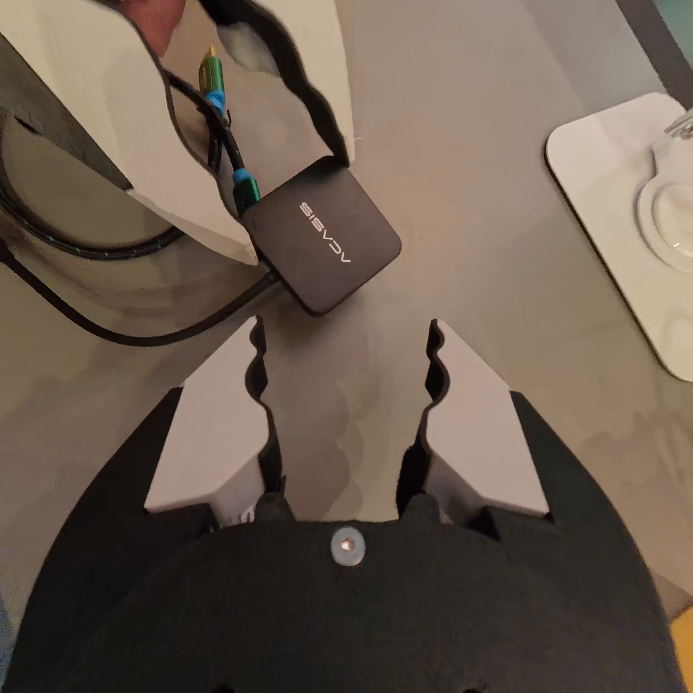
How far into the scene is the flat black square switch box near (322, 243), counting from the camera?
0.139 m
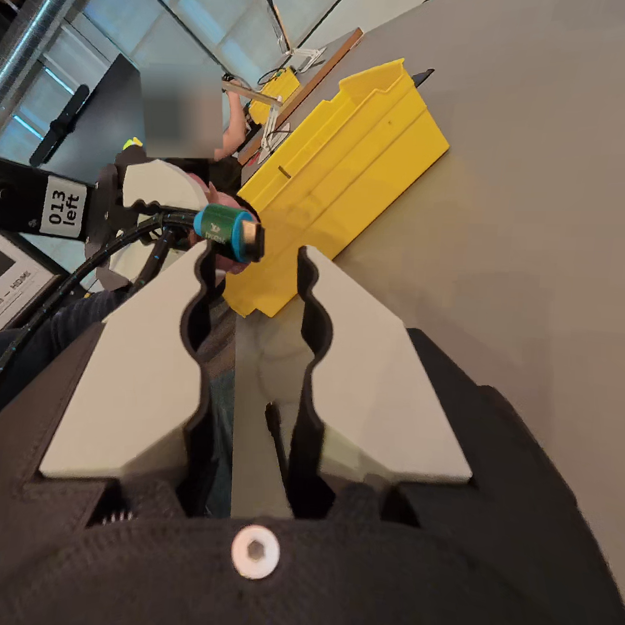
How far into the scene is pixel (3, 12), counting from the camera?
3.286 m
